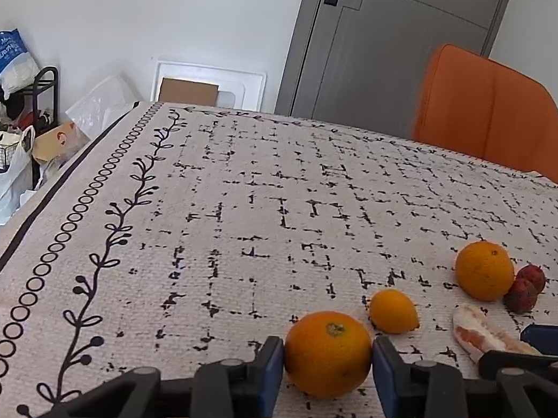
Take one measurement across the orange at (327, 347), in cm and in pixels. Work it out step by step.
Actual size ≈ 3.5 cm
Edges: (326, 398), (329, 311)
Apparent size = sqrt((329 - 326)^2 + (398 - 311)^2) = 87 px
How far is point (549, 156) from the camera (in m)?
0.84
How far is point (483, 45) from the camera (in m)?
1.58
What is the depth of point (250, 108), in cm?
158.0
